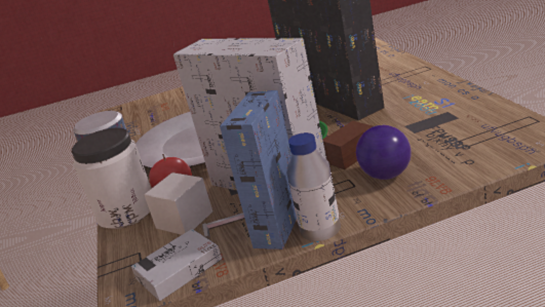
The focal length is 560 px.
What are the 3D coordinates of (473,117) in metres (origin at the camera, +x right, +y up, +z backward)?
(0.305, 0.054, -0.842)

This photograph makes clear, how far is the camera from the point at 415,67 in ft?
3.506

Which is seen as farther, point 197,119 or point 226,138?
point 197,119

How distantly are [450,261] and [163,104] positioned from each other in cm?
106.4

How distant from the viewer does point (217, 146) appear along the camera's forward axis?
0.775 metres

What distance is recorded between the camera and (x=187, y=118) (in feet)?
3.436

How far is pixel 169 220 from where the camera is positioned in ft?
2.383

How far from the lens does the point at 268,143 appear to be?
2.048 ft

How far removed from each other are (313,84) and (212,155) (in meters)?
0.282

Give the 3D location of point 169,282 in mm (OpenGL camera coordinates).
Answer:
(-113, -142, -625)

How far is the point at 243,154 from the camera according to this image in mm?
606

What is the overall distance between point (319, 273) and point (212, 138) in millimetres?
1161

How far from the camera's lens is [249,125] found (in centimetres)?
58.4

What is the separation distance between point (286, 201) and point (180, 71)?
0.750 ft

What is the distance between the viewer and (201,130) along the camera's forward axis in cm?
77.8

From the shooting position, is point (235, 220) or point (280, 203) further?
point (235, 220)

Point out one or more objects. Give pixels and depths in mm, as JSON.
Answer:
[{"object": "hex key", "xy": [220, 223], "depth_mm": 725}, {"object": "bottle", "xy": [312, 189], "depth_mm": 624}, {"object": "block", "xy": [179, 203], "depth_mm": 706}]
